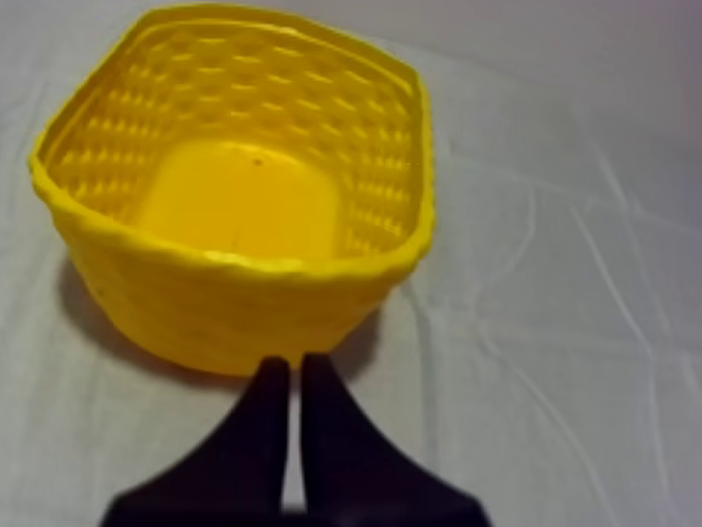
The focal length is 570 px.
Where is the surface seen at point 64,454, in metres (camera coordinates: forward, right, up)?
(0.234, -0.134, -0.090)

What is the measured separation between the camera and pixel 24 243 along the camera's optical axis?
304 mm

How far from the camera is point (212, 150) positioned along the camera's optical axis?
1.306 ft

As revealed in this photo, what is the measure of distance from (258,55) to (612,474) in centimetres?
35.8

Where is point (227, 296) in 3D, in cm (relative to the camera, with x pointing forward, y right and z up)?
(22.0, -4.8, -1.3)

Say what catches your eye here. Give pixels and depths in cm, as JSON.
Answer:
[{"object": "basket", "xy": [234, 181], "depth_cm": 38.3}]

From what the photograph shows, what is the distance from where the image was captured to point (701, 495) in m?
0.318

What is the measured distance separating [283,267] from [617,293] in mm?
324

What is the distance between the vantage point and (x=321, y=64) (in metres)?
0.372

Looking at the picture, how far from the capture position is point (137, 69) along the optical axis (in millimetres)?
312

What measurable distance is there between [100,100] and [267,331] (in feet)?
0.505

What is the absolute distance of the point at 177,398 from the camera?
0.894 ft

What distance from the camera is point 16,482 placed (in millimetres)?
216

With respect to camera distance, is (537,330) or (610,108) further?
(610,108)

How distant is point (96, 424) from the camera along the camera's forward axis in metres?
0.249

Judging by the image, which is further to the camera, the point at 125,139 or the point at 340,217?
the point at 340,217

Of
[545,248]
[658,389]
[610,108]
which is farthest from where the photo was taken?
[610,108]

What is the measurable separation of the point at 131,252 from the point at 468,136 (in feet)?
1.262
